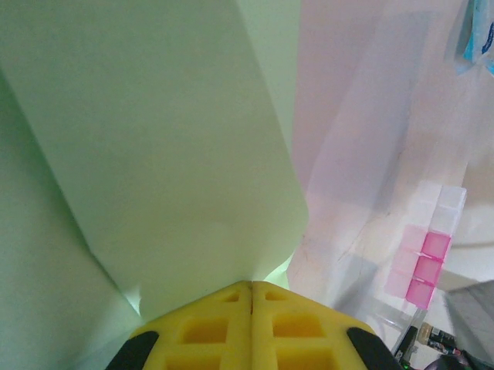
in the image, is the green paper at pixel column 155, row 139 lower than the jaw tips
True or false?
false
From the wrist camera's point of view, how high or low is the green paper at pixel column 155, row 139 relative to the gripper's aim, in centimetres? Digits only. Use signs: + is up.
+5.5
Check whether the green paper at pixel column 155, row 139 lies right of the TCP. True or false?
false
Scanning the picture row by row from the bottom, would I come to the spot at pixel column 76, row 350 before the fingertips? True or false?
true
